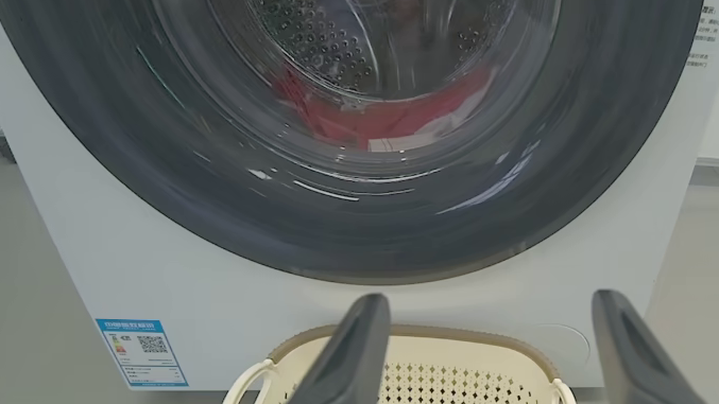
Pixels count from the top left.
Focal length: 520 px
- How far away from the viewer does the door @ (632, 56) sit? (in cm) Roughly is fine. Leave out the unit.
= 35
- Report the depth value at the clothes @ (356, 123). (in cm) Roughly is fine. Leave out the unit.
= 49
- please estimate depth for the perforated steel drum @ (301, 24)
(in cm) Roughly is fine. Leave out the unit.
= 49
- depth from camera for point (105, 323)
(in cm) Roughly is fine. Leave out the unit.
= 60
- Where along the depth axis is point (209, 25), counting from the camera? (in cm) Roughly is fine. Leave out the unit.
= 47
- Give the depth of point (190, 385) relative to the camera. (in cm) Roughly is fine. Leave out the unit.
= 64
